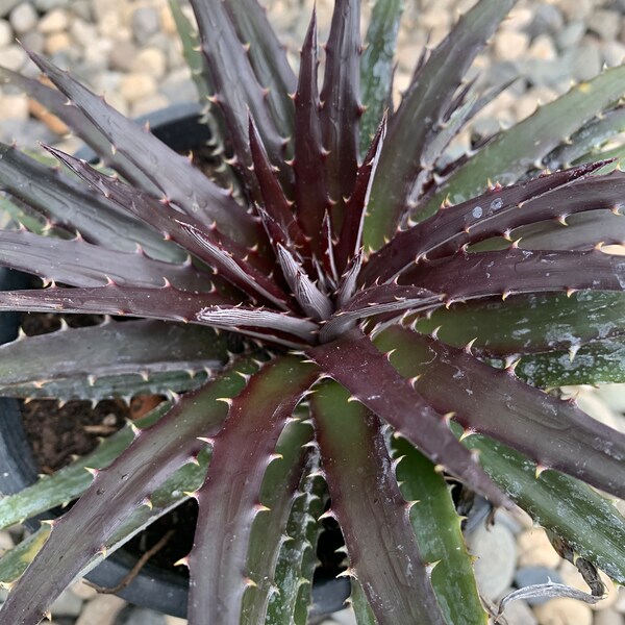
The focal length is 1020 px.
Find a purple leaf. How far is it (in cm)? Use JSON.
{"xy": [239, 488], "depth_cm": 44.2}
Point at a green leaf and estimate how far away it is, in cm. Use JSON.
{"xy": [276, 518], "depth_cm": 49.4}
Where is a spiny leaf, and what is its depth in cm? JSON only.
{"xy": [496, 216], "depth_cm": 48.1}
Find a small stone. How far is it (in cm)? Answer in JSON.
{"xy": [493, 558], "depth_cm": 71.3}
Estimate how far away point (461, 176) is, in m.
0.58
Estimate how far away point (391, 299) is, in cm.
44.8
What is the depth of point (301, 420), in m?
0.52
